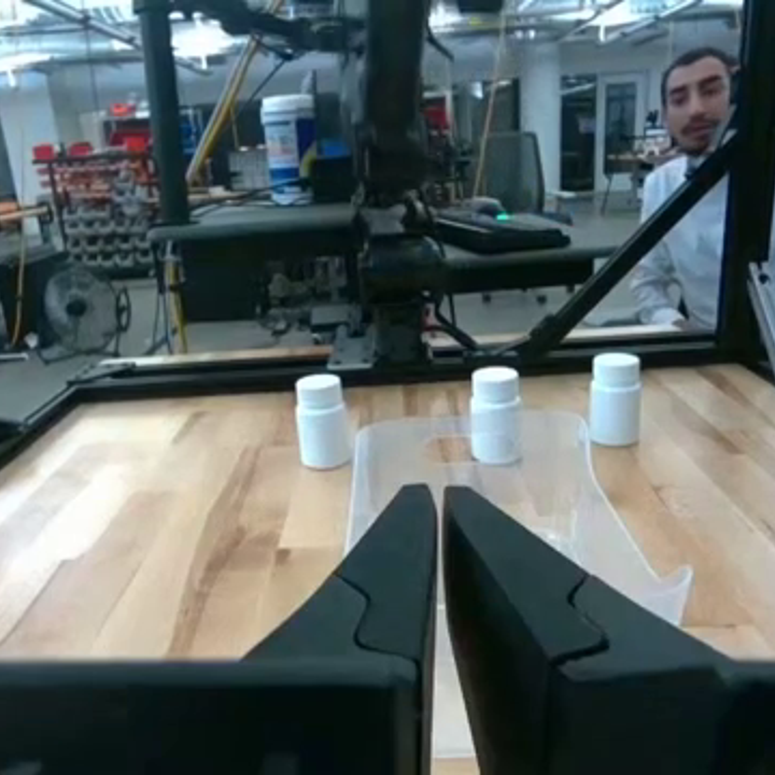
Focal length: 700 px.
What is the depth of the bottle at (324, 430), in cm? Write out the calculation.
Actual size ≈ 7.8 cm
Edge pixels: (317, 374), (329, 468)
Size in pixels = √((329 − 317)² + (468 − 374)²) = 95 px
Distance = focal length × actual size ÷ size in pixels = 700 × 7.8 ÷ 95 = 57.5 cm
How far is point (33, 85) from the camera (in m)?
3.99
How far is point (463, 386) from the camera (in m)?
0.74
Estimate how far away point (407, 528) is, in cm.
8.8
